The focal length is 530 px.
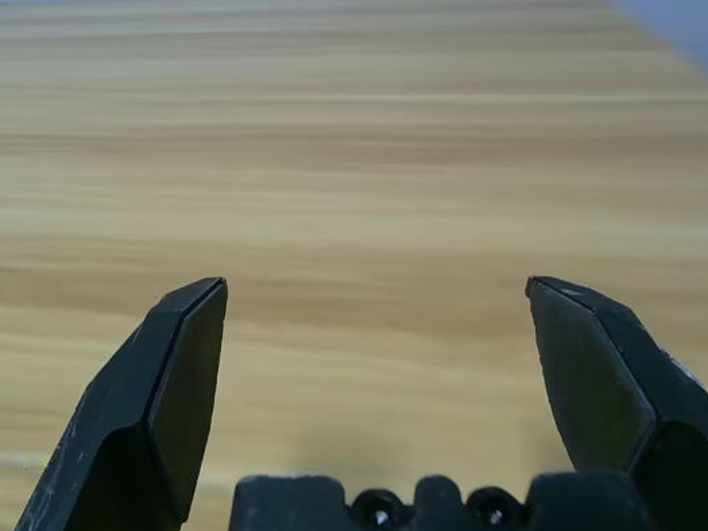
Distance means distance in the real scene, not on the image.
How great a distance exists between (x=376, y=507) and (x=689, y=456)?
4.7cm

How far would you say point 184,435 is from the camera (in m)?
0.09

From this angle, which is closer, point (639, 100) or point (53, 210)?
point (53, 210)

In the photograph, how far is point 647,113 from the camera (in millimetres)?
402

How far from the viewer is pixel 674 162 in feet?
1.10

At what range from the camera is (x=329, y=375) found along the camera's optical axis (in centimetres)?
19.5

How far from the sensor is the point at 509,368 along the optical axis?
0.20 m

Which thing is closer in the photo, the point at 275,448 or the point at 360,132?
the point at 275,448

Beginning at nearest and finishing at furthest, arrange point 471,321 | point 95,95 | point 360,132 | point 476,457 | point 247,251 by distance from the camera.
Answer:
point 476,457
point 471,321
point 247,251
point 360,132
point 95,95

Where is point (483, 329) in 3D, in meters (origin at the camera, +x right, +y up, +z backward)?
(0.051, -0.026, -0.214)

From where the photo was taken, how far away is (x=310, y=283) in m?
0.24

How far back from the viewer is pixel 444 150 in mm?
358

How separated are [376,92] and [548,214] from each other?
0.22 meters

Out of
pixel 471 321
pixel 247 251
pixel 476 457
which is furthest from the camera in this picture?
pixel 247 251

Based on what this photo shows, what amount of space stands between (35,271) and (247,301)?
11.4cm

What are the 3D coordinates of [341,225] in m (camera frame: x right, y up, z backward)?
(-0.007, 0.021, -0.282)

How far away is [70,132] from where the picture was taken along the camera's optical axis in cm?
40.4

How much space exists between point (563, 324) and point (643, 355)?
20 millimetres

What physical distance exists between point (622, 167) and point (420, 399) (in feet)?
0.75

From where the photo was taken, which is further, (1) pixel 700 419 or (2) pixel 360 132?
(2) pixel 360 132

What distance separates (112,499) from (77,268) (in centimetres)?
21.0

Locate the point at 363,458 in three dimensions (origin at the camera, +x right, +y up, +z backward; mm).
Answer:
(3, -61, -166)

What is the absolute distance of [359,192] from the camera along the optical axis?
312mm
